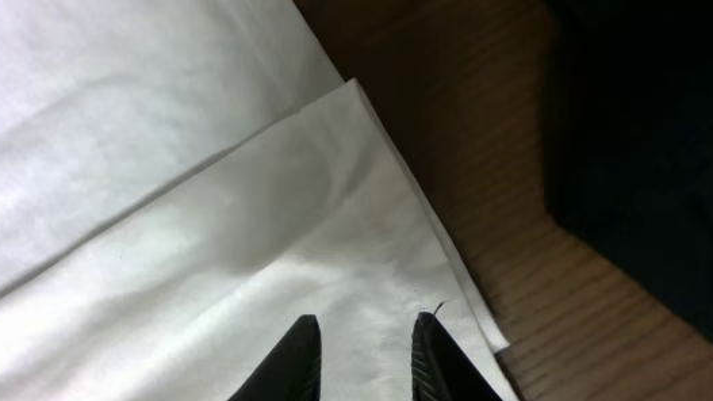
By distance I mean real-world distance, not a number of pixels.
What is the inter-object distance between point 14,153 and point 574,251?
19.2cm

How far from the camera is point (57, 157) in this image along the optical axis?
15.1 centimetres

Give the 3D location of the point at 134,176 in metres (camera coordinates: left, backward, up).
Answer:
(0.075, -0.150, 0.008)

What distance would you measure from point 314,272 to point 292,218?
0.019 metres

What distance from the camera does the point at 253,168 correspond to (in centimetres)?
14.6

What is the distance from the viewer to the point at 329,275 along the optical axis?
14.7cm

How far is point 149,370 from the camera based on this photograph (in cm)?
15.1

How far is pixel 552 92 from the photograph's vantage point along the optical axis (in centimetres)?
14.0

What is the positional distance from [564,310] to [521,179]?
0.150ft

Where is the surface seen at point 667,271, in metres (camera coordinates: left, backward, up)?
(-0.097, -0.133, -0.022)

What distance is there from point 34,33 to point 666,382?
0.242m

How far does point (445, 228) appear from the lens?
14.5 centimetres

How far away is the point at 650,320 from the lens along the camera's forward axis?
0.142 meters

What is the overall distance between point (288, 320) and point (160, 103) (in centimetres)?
8.5

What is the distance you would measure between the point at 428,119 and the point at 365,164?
0.083ft

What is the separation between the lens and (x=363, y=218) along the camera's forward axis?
0.145m

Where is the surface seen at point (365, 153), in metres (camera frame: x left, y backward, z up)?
(-0.003, -0.144, 0.015)

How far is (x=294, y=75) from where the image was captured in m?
0.145
